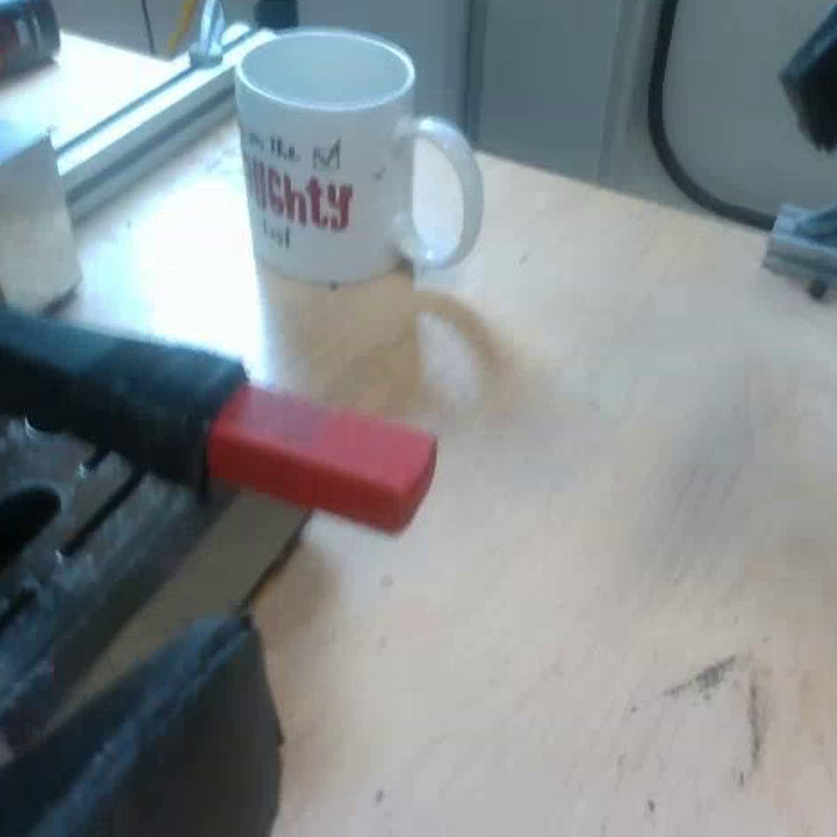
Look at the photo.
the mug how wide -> 10.3 centimetres
